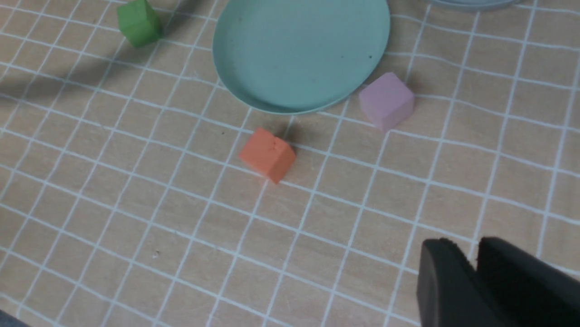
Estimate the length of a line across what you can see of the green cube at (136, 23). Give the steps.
Actual span ≈ 4.6 cm
Edges: (120, 30), (157, 15)
Span in pixels = √((157 - 120)² + (30 - 15)²) = 40 px
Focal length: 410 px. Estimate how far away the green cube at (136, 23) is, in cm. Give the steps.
Distance = focal length · actual span / span in pixels = 410 · 4.6 / 40 = 47.1 cm
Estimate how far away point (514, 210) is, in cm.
34.5
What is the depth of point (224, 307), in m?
0.371
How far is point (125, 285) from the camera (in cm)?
39.8
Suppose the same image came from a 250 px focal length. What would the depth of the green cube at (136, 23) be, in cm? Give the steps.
Distance = focal length · actual span / span in pixels = 250 · 4.6 / 40 = 28.8 cm
